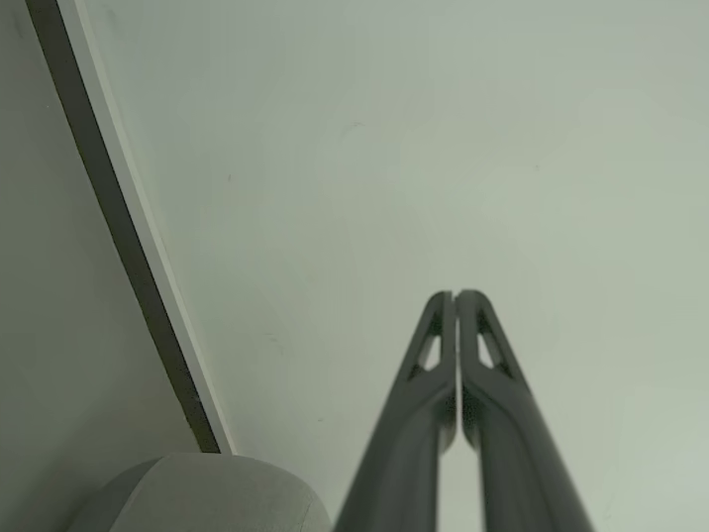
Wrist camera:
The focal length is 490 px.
Of the spot at pixel column 363, row 204 and the spot at pixel column 657, row 460, the one with the larger depth is the spot at pixel column 657, row 460.
The estimated distance from the spot at pixel column 123, row 349 to the spot at pixel column 599, row 246 is 72.7 cm.
The scene depth at the spot at pixel column 691, row 78 is 51.7 cm.
From the viewpoint of this photo, the spot at pixel column 123, row 349 is 80.1 cm away.
The spot at pixel column 599, row 246 sits 64.5 cm from the camera.
